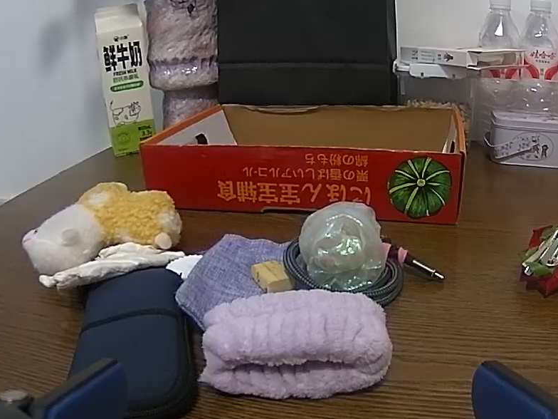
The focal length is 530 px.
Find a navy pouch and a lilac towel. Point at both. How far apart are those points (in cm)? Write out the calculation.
Navy pouch: at (136, 325), depth ≈ 29.5 cm
Lilac towel: at (309, 341), depth ≈ 26.0 cm
Difference across the image ≈ 10.1 cm
Depth difference = 29.5 - 26.0 = 3.5 cm
Total distance = √(difference across the image² + depth difference²) = √(10.1² + 3.5²) = 10.7 cm
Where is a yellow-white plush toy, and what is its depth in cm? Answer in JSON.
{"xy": [108, 216], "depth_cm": 42.5}
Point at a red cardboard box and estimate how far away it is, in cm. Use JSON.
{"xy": [230, 158], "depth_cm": 50.4}
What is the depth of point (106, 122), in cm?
95.9
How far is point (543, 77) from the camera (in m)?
0.679
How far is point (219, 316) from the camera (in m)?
0.292
